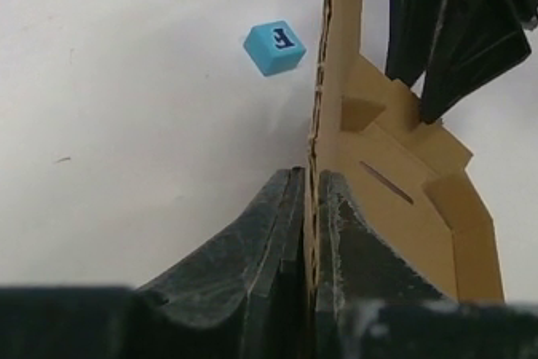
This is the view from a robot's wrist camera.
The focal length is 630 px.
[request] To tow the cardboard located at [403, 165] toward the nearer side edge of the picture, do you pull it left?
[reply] no
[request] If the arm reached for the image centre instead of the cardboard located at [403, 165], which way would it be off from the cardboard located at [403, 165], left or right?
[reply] left
